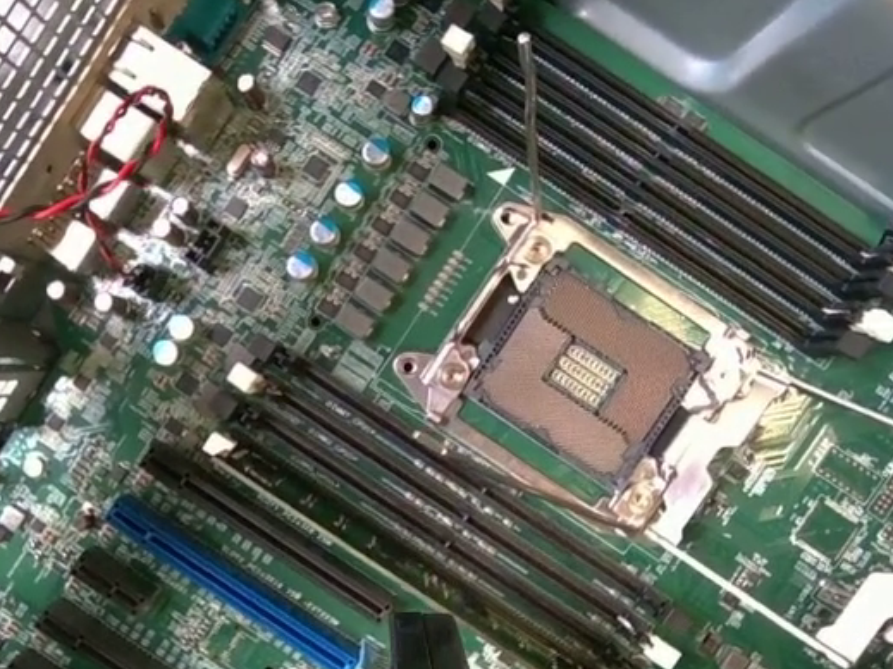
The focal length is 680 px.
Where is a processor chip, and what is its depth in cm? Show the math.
Pixel: (582, 374)
Endpoints: (508, 325), (663, 427)
Size in pixels = sqrt((663 - 508)**2 + (427 - 325)**2) = 186 px
Real size ~ 5.8 cm
Distance = focal length * real size / size in pixels = 680 * 5.8 / 186 = 21.2 cm
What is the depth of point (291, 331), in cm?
21.5
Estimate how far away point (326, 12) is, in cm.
21.0
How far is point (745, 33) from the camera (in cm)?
17.9
